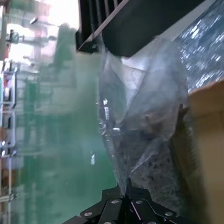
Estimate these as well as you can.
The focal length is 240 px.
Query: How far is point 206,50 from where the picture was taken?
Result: 45.7 cm.
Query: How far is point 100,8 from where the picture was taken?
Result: 59.3 cm.
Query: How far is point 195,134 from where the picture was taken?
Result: 48.7 cm.
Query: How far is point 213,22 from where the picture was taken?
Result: 44.6 cm.
